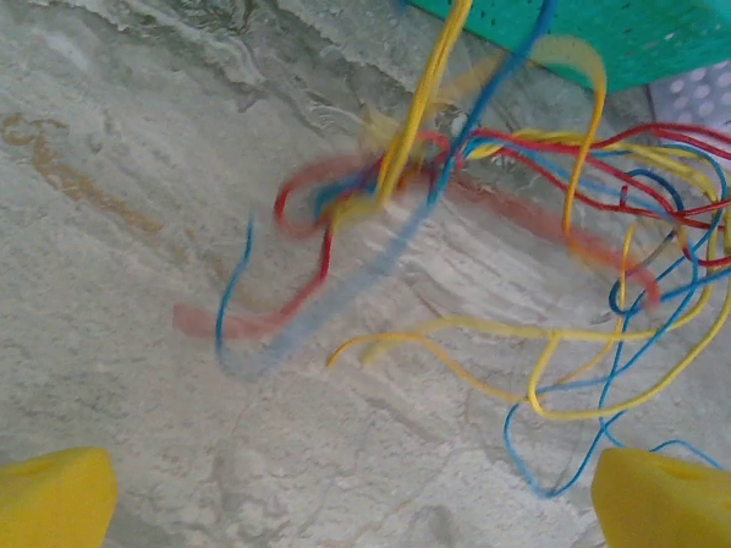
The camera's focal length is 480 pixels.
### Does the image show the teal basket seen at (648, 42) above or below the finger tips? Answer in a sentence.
The teal basket seen at (648, 42) appears above the finger tips in the image.

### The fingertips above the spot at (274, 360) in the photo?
No.

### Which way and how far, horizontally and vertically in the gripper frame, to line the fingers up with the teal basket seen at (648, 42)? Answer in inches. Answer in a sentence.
Shift 6.9 in right and 3.4 in up.

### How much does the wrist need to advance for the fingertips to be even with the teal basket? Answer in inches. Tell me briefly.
9.9 in.

